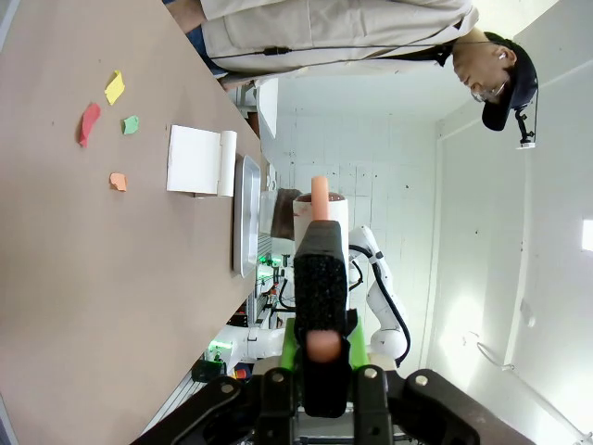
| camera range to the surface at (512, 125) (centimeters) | 219.4 |
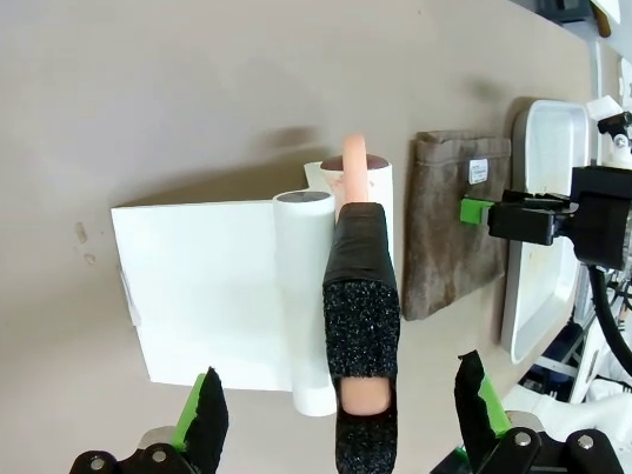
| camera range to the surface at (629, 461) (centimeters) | 56.5 |
